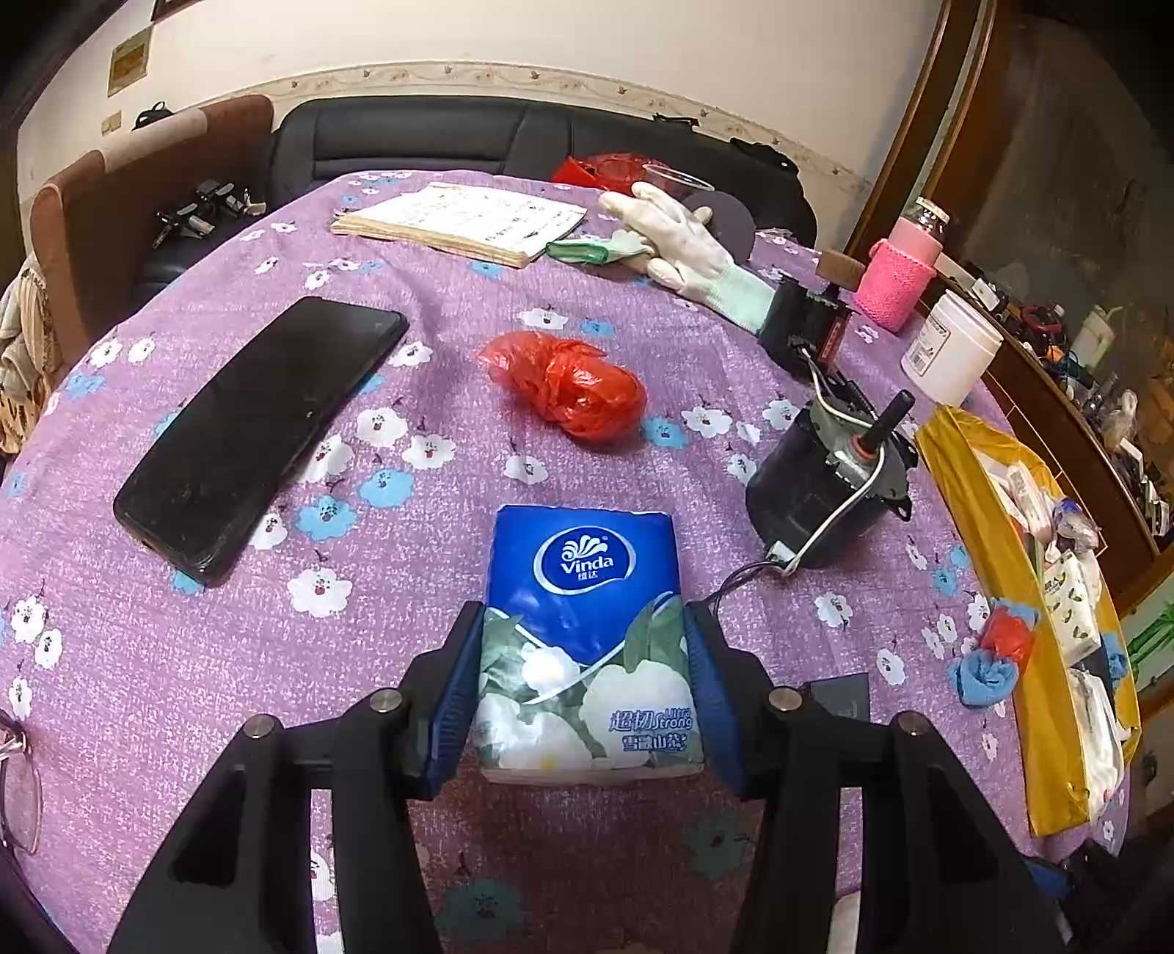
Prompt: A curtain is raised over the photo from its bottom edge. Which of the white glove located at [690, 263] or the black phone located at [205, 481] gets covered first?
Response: the black phone

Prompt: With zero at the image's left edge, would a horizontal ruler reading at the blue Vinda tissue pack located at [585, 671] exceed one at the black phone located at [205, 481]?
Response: yes

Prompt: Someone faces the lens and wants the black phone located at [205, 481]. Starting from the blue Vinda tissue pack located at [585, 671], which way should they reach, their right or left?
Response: right

